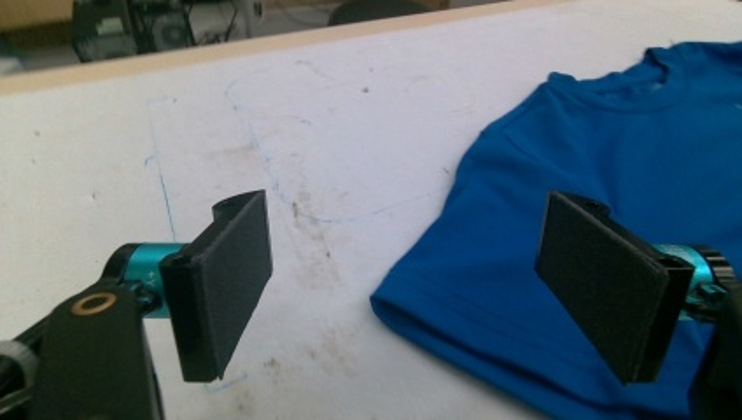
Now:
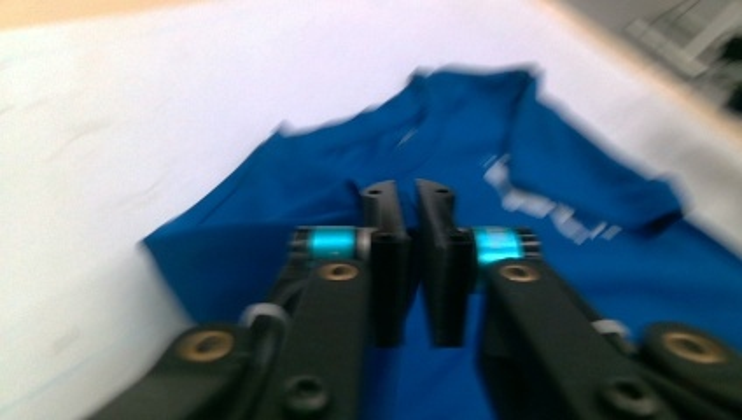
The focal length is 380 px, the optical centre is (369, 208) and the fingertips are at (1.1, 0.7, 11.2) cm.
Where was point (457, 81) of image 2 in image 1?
[699, 50]
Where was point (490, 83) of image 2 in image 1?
[733, 50]
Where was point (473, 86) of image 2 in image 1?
[712, 55]
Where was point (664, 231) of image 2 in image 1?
out of view
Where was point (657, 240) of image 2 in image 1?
out of view
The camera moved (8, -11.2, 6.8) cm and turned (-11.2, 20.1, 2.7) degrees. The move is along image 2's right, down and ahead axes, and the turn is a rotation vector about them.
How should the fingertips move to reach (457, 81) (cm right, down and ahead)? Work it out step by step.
In image 1: (699, 50)
Lens distortion: small
With the camera's turn undone = (699, 50) rotated by (11.2, -20.1, -2.7) degrees = (525, -13)
Disparity in y = -13 − 81 = -94 px
Pixels from centre = -13 − 208 = -221 px
Depth = (focal length × move down − pixels from centre × move ahead) ÷ disparity = (380 × (-11.2) − (-221) × 6.8) ÷ (-94) = (-4256 − (-1502.8)) ÷ (-94) = -2753.2 ÷ (-94) = 29.3 cm
Right of the camera = (x − centre x) × depth ÷ focal length = (457 − 369) × 29.3 ÷ 380 = 6.8 cm
Down from the camera = (y − centre y) × depth ÷ focal length = (81 − 208) × 29.3 ÷ 380 = -9.8 cm
Offset = (right, down, depth) − fingertips = (6.8, -9.8, 29.3) − (1.1, 0.7, 11.2) = (5.7, -10.5, 18.1) cm
Would closing now pinch that exact spot? no
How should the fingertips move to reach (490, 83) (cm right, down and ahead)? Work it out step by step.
In image 1: (733, 50)
Lens distortion: small
With the camera's turn undone = (733, 50) rotated by (11.2, -20.1, -2.7) degrees = (548, -10)
Disparity in y = -10 − 83 = -93 px
Pixels from centre = -10 − 208 = -218 px
Depth = (focal length × move down − pixels from centre × move ahead) ÷ disparity = (380 × (-11.2) − (-218) × 6.8) ÷ (-93) = (-4256 − (-1482.4)) ÷ (-93) = -2773.6 ÷ (-93) = 29.8 cm
Right of the camera ≈ 9.6 cm
Down from the camera ≈ -10.0 cm
Offset = (right, down, depth) − fingertips = (9.6, -10.0, 29.8) − (1.1, 0.7, 11.2) = (8.5, -10.7, 18.6) cm
Would closing now pinch that exact spot? no
